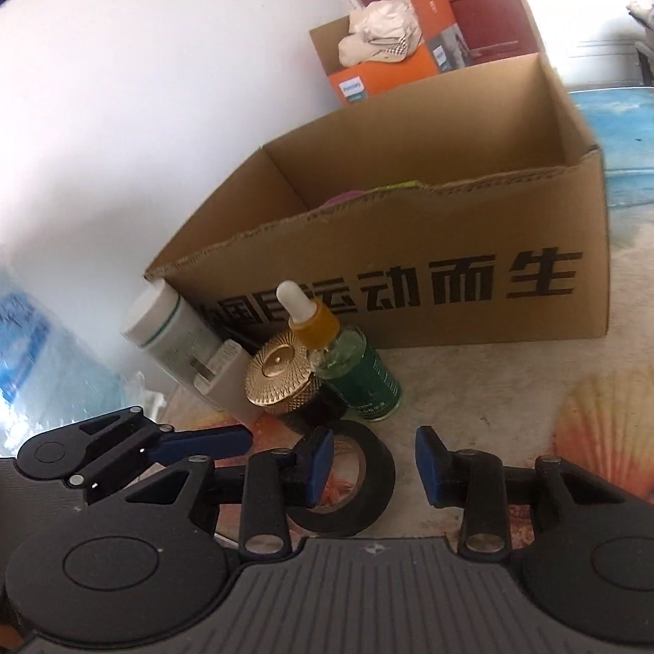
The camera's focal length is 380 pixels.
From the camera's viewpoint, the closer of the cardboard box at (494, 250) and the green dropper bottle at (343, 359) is the cardboard box.
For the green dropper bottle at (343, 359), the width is 29 millimeters.
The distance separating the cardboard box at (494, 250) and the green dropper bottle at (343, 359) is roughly 84 millimeters.
